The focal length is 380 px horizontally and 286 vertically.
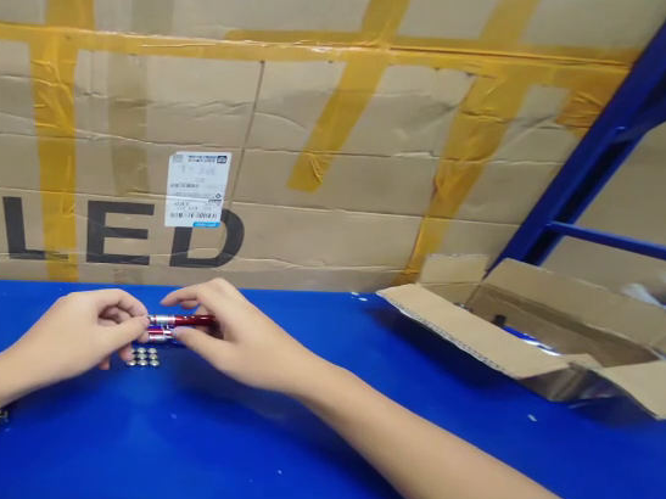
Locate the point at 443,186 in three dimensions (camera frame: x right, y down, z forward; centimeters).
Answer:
(13.1, -11.0, 64.6)

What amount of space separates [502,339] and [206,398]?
319 millimetres

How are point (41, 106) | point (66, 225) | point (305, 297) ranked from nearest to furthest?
point (41, 106), point (66, 225), point (305, 297)

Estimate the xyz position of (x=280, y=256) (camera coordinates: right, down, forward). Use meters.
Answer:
(-0.071, 0.013, 0.595)

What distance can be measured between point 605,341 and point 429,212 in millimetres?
264

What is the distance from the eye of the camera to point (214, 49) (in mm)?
418

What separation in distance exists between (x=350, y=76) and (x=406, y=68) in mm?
61

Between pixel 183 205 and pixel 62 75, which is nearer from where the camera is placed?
pixel 62 75

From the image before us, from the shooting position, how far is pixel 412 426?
11.62 inches

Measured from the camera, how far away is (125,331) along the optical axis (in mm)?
261

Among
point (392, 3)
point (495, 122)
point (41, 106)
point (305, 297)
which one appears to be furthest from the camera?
point (305, 297)

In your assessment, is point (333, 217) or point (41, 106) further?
point (333, 217)

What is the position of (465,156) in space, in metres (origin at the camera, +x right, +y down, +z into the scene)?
(0.149, -0.155, 0.627)

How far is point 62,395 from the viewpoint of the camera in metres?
0.268

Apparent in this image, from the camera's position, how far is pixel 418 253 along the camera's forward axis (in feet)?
2.284

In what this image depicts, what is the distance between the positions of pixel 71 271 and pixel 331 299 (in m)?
0.416

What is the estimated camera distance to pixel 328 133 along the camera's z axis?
1.698 ft

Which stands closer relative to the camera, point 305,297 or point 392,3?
point 392,3

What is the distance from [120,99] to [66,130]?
0.255 ft

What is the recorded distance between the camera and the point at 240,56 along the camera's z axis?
43.2cm

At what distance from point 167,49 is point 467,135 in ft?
1.278

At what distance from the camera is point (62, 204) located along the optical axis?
1.361 feet

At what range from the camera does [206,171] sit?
0.476 meters
